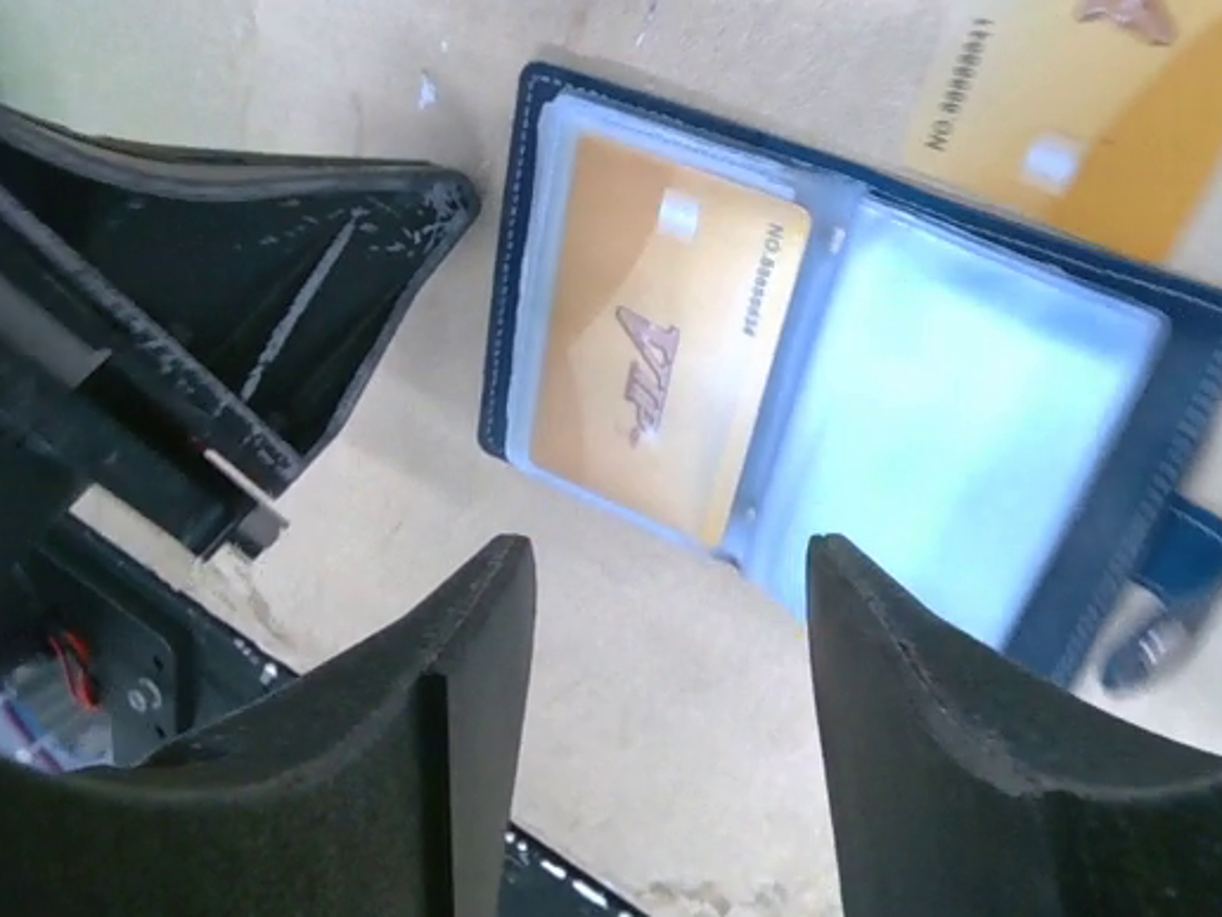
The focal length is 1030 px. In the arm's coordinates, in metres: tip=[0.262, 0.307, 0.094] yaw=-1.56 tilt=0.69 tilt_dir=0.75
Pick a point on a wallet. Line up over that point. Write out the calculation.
Wallet: pixel (811, 354)
Spot straight below the gripper: (856, 393)
Error right in the picture ≈ -0.010 m
Error up in the picture ≈ 0.007 m
Picture right, in the arm's axes = (cos(yaw), sin(yaw)) = (cos(-1.56), sin(-1.56)) = (0.011, -1.000)
Picture up, in the arm's axes = (-sin(yaw), cos(yaw)) = (1.000, 0.011)
Move = error right · picture right + error up · picture up = -0.010 · (0.011, -1.000) + 0.007 · (1.000, 0.011) = (0.007, 0.010) m
Goal = tip + move = (0.262, 0.307) + (0.007, 0.010) = (0.269, 0.317) m
Length of the move = √(0.007² + 0.010²) = 0.012 m
Lined up to begin with (within 0.02 m)? 0.012 < 0.02, so yes
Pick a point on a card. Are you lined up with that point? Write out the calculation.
Card: pixel (685, 242)
Spot straight below the gripper: (856, 393)
Error right in the picture ≈ -0.039 m
Error up in the picture ≈ 0.027 m
Picture right, in the arm's axes = (cos(yaw), sin(yaw)) = (cos(-1.56), sin(-1.56)) = (0.011, -1.000)
Picture up, in the arm's axes = (-sin(yaw), cos(yaw)) = (1.000, 0.011)
Move = error right · picture right + error up · picture up = -0.039 · (0.011, -1.000) + 0.027 · (1.000, 0.011) = (0.027, 0.039) m
Goal = tip + move = (0.262, 0.307) + (0.027, 0.039) = (0.289, 0.346) m
Length of the move = √(0.027² + 0.039²) = 0.047 m
Lined up (within 0.02 m)? 0.047 ≥ 0.02, so no
